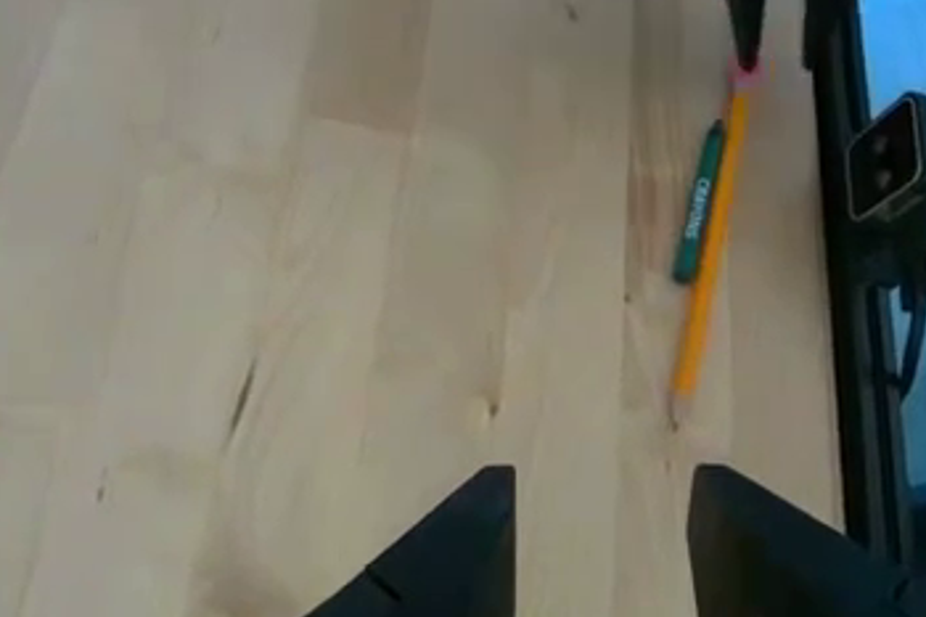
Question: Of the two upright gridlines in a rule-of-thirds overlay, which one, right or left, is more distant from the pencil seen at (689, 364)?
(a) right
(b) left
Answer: b

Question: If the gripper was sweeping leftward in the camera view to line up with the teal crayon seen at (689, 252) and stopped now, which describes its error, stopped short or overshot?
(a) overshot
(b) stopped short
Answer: a

